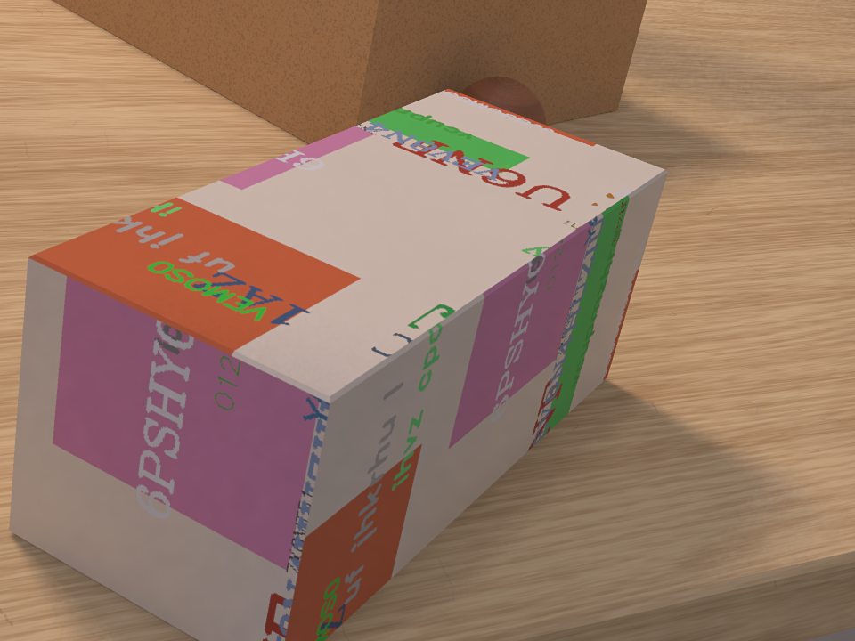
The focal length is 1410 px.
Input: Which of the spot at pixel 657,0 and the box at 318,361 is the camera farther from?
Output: spot at pixel 657,0
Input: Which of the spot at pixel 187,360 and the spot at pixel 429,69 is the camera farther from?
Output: spot at pixel 429,69
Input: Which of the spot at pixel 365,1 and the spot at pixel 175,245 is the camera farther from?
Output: spot at pixel 365,1
